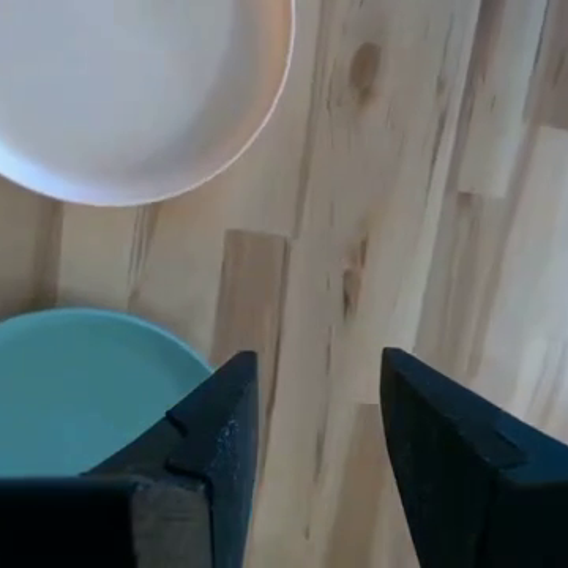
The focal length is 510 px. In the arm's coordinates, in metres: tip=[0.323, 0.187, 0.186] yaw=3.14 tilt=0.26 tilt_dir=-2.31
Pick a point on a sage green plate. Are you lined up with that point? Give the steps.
Sage green plate: pixel (30, 401)
Where the gripper would land: (233, 261)
Offset right in the image ~ -0.115 m
Offset up in the image ~ -0.076 m
Image right, in the arm's axes = (cos(yaw), sin(yaw)) = (cos(3.14), sin(3.14)) = (-1.000, 0.002)
Image up, in the arm's axes = (-sin(yaw), cos(yaw)) = (-0.002, -1.000)
Move = offset right * image right + offset up * image up = -0.115 * (-1.000, 0.002) + (-0.076) * (-0.002, -1.000) = (0.115, 0.076) m
New position = tip + move = (0.323, 0.187) + (0.115, 0.076) = (0.438, 0.263) m
Length of the move = sqrt(0.115**2 + 0.076**2) = 0.138 m
Lined up (within 0.02 m)? 0.138 >= 0.02, so no
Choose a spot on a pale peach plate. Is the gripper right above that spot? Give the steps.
Pale peach plate: pixel (84, 95)
Where the gripper would land: (233, 261)
Offset right in the image ~ -0.076 m
Offset up in the image ~ 0.089 m
Image right, in the arm's axes = (cos(yaw), sin(yaw)) = (cos(3.14), sin(3.14)) = (-1.000, 0.002)
Image up, in the arm's axes = (-sin(yaw), cos(yaw)) = (-0.002, -1.000)
Move = offset right * image right + offset up * image up = -0.076 * (-1.000, 0.002) + 0.089 * (-0.002, -1.000) = (0.076, -0.089) m
New position = tip + move = (0.323, 0.187) + (0.076, -0.089) = (0.399, 0.098) m
Length of the move = sqrt(0.076**2 + (-0.089)**2) = 0.117 m
Lined up (within 0.02 m)? 0.117 >= 0.02, so no
